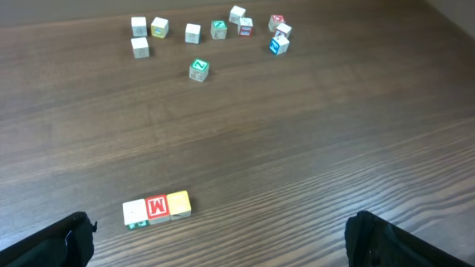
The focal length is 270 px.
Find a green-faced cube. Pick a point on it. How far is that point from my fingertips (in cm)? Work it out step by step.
Where the fingertips would meet: pixel (220, 226), depth ~ 9.5 cm
Green-faced cube: pixel (199, 68), depth ~ 52.4 cm
Forward = object depth - fingertip depth = 52.4 - 9.5 = 42.9 cm
Right of the fingertips ~ -4.5 cm
Down from the fingertips ~ -15.6 cm
Distance = sqrt(forward**2 + right**2 + down**2) = sqrt(42.9**2 + (-4.5)**2 + (-15.6)**2) = 45.9 cm
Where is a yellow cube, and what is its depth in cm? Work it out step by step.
Pixel: (178, 204)
Edge pixels: (176, 192), (182, 217)
Apparent size = sqrt((182 - 176)**2 + (217 - 192)**2) = 26 px
True size ~ 3.6 cm
Depth = focal length * true size / apparent size = 270 * 3.6 / 26 = 37.4 cm
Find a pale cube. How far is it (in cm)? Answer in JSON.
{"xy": [237, 11], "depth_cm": 64.5}
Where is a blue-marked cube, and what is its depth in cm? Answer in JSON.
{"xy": [278, 46], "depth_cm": 60.8}
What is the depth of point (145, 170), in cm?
42.7
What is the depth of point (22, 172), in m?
0.40
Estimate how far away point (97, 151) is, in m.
0.43
